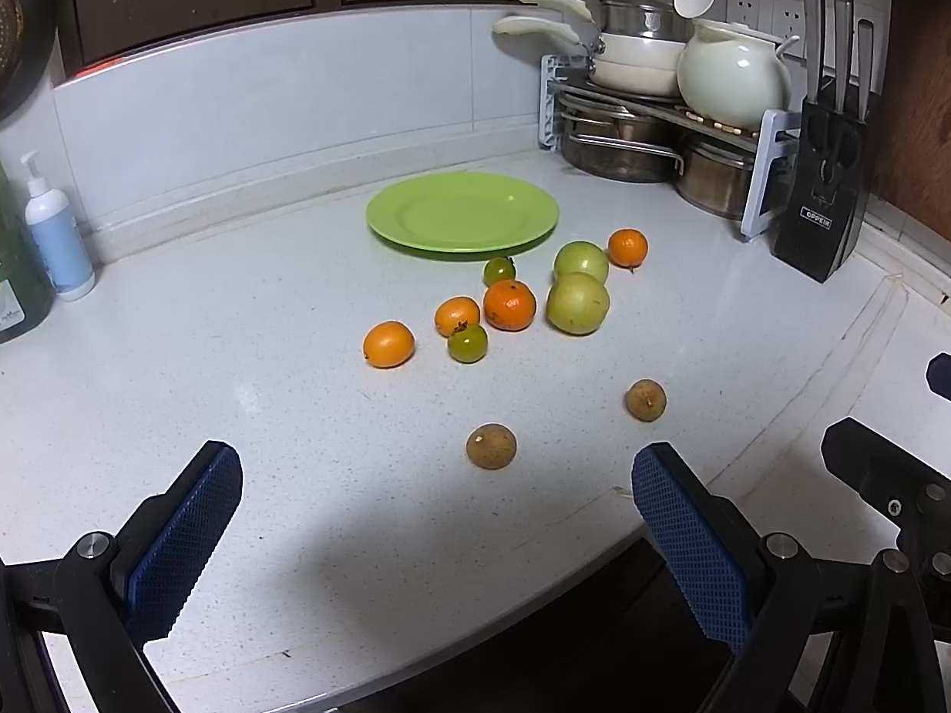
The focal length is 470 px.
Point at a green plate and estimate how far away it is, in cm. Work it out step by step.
Position in the image: (462, 213)
Opposite edges: (365, 215), (559, 215)
Apparent size = 559 − 365 = 194 px
Actual size ≈ 21.9 cm
Depth = focal length × actual size ÷ apparent size = 470 × 21.9 ÷ 194 = 53.1 cm
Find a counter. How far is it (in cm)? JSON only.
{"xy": [212, 405], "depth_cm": 32.3}
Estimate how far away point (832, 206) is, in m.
0.386
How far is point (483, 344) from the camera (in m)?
0.347
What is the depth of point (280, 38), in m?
0.512
